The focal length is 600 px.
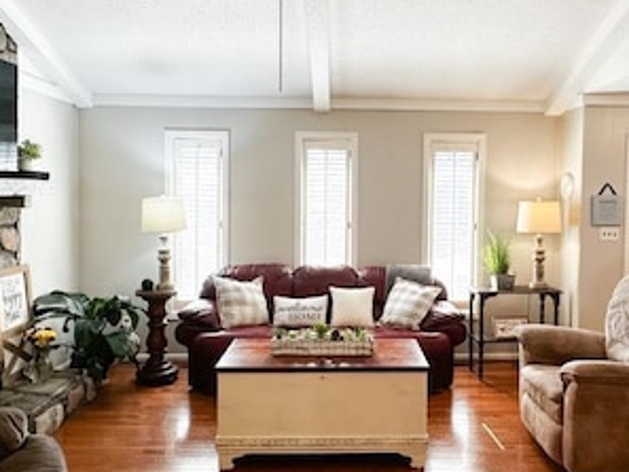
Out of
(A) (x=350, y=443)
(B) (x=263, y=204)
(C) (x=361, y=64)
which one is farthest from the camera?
(B) (x=263, y=204)

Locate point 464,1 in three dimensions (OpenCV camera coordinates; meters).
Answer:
(0.97, -1.50, 3.72)

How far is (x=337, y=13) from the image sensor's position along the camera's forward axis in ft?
13.0

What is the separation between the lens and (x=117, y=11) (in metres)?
4.02

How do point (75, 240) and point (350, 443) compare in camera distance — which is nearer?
point (350, 443)

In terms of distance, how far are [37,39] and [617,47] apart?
4.02m

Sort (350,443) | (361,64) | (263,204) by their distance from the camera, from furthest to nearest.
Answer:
(263,204), (361,64), (350,443)

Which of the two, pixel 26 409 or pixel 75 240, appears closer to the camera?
pixel 26 409

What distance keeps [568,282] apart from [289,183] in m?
2.62

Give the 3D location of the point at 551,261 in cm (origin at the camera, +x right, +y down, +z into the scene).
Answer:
(219, 23, 540)

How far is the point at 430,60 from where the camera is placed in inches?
180

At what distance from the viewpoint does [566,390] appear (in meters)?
3.10

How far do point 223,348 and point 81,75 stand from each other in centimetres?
254

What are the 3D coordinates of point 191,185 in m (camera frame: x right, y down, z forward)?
(-1.09, -0.47, 5.55)

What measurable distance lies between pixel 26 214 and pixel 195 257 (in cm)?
146

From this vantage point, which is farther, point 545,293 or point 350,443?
point 545,293

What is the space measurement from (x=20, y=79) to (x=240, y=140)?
1.80 metres

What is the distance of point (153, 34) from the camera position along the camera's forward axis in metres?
4.32

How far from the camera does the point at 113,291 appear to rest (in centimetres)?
565

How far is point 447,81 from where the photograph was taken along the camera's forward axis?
4956 mm

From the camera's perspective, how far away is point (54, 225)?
16.8 feet

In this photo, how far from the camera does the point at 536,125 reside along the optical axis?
17.6ft

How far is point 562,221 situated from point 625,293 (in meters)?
1.69
